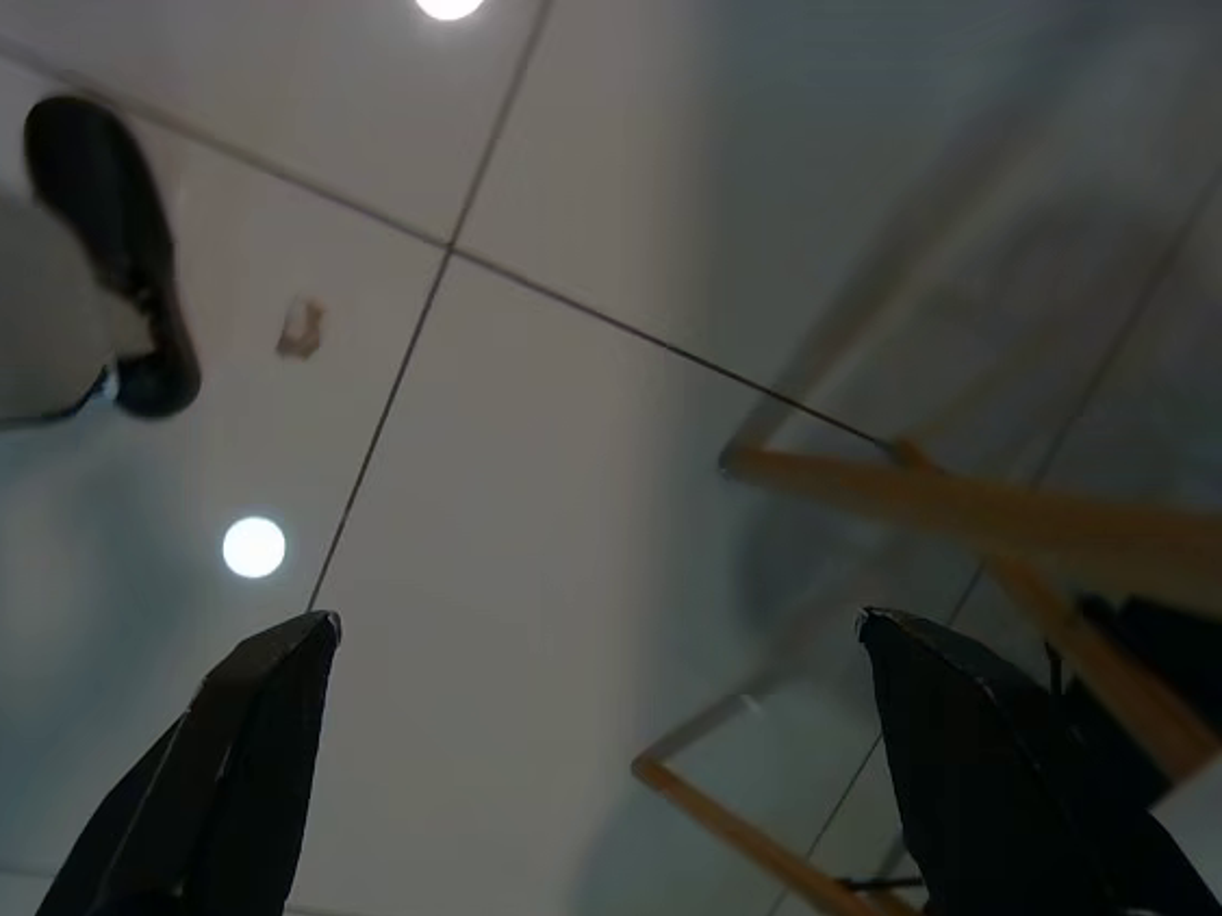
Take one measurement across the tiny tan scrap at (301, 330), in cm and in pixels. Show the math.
Actual span ≈ 4.3 cm
Endpoints: (294, 356), (312, 298)
Apparent span = √((312 − 294)² + (356 − 298)²) = 61 px
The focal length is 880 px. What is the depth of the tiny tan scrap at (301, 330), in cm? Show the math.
Distance from the camera = focal length × actual span ÷ apparent span = 880 × 4.3 ÷ 61 = 62.0 cm
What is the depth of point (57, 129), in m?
0.53
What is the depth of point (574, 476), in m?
0.73
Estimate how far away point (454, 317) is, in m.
0.65
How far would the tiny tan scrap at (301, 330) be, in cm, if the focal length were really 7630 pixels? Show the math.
Distance from the camera = focal length × actual span ÷ apparent span = 7630 × 4.3 ÷ 61 = 537.9 cm
